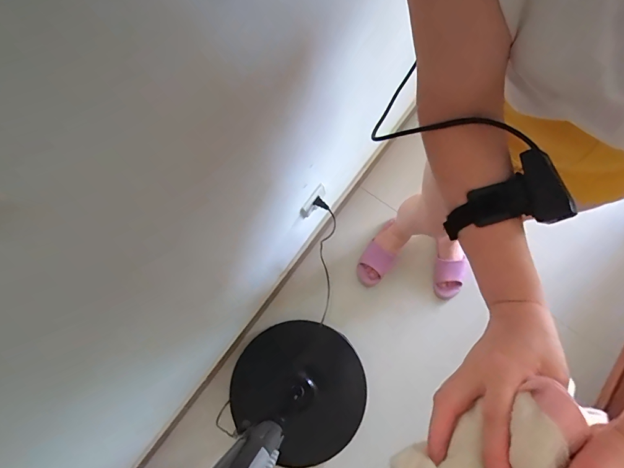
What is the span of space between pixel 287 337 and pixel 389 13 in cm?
88.8

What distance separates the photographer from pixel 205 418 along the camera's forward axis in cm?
114.5

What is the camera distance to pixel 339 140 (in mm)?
796

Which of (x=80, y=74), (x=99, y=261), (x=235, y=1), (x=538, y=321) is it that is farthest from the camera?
(x=99, y=261)

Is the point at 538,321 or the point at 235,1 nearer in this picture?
the point at 538,321

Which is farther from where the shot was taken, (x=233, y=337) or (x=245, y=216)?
(x=233, y=337)

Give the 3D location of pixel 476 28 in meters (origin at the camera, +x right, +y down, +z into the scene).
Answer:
(0.121, -0.151, 0.257)

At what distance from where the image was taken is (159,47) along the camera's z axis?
27.1cm

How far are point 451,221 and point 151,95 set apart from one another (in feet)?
0.975

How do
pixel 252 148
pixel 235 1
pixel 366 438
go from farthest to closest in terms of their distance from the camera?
pixel 366 438 → pixel 252 148 → pixel 235 1

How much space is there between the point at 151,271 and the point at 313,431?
0.738m

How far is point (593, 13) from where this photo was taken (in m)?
0.189

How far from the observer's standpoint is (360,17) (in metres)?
0.534

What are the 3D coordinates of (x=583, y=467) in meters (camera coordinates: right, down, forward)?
(0.170, 0.146, 0.215)

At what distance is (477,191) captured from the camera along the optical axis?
33.9 centimetres

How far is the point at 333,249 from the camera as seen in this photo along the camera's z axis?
3.949 feet

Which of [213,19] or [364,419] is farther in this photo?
[364,419]

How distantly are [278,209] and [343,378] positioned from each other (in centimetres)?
60.8

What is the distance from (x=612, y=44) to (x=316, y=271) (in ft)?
3.663

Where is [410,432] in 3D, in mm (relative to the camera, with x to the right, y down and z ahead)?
(282, 563, 1011)

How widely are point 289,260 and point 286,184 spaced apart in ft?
1.248

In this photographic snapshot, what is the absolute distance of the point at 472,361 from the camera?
0.314 m

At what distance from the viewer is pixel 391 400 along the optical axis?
1.076 meters
